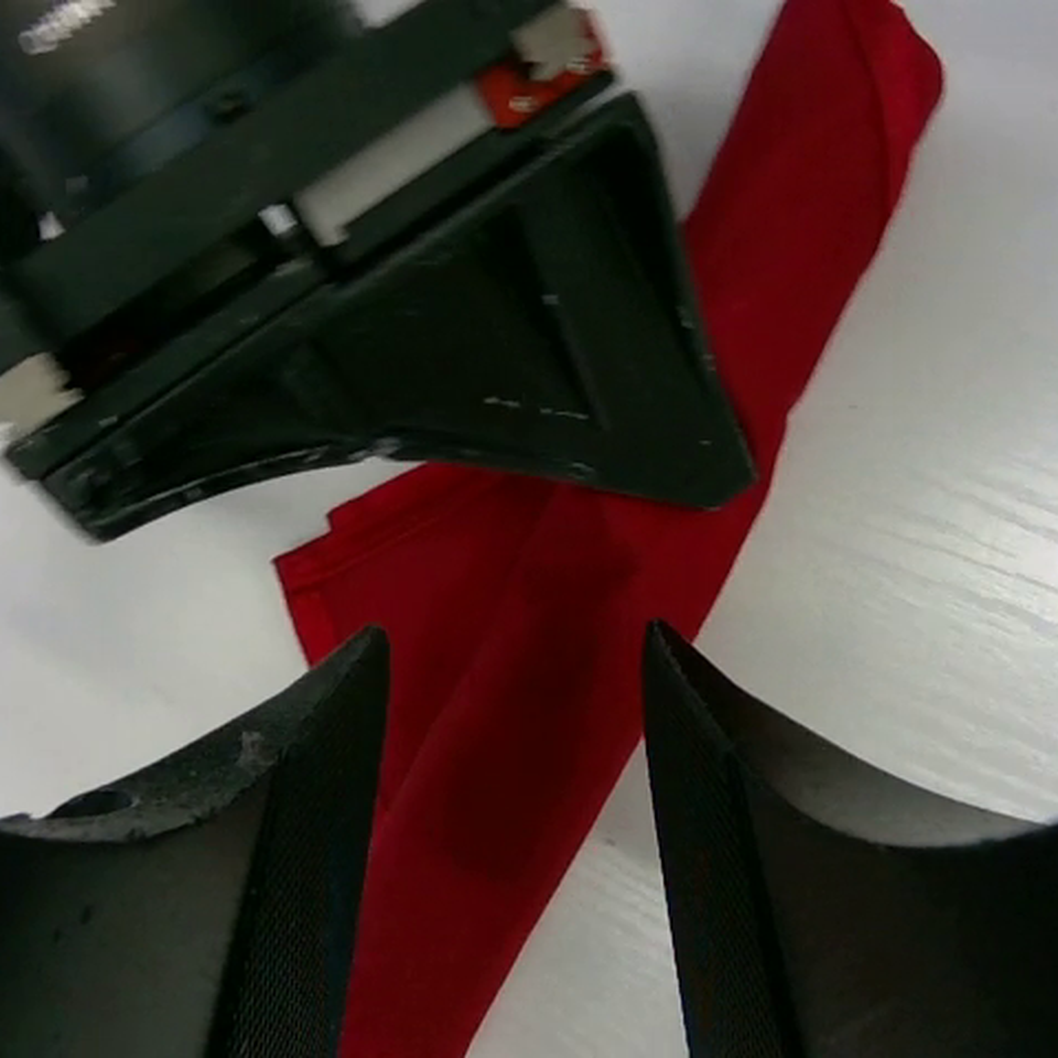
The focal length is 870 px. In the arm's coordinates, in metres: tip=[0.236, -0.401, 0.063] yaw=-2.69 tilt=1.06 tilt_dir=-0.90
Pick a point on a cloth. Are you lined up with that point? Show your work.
Cloth: pixel (516, 589)
Where the gripper would land if lowered vertically: (573, 643)
Gap right in the picture ≈ -0.012 m
Gap up in the picture ≈ 0.011 m
Picture right, in the arm's axes = (cos(yaw), sin(yaw)) = (cos(-2.69), sin(-2.69)) = (-0.900, -0.436)
Picture up, in the arm's axes = (-sin(yaw), cos(yaw)) = (0.436, -0.900)
Move = gap right × picture right + gap up × picture up = -0.012 × (-0.900, -0.436) + 0.011 × (0.436, -0.900) = (0.016, -0.005) m
Target = tip + move = (0.236, -0.401) + (0.016, -0.005) = (0.252, -0.406) m
Length of the move = √(0.016² + (-0.005)²) = 0.017 m
Lined up (within 0.02 m)? 0.017 < 0.02, so yes
